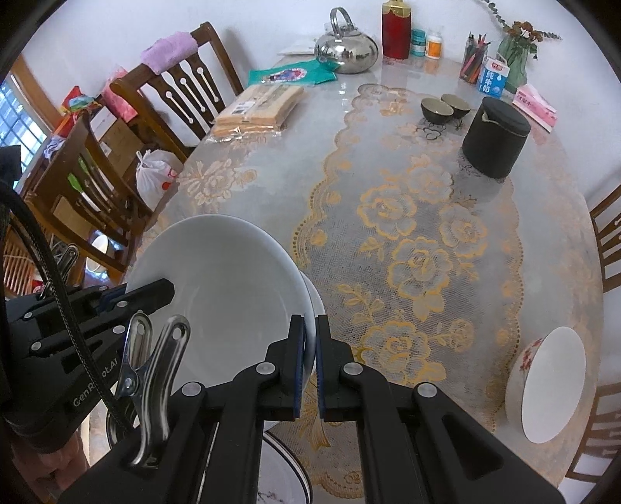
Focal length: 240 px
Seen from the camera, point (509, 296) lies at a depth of 8.4 in.
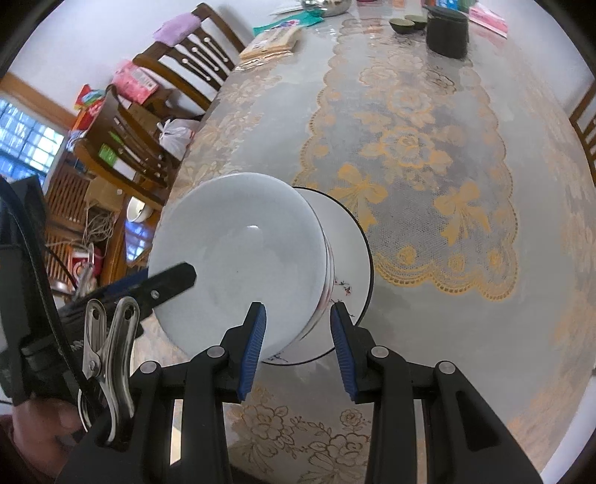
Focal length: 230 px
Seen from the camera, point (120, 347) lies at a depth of 2.4 in.
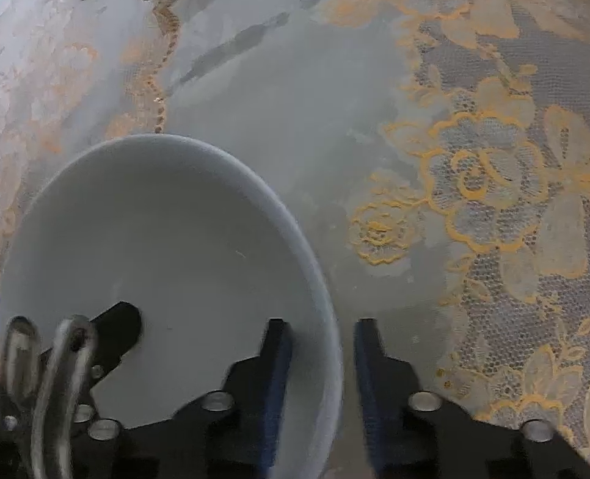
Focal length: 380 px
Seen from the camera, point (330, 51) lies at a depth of 6.5 in.
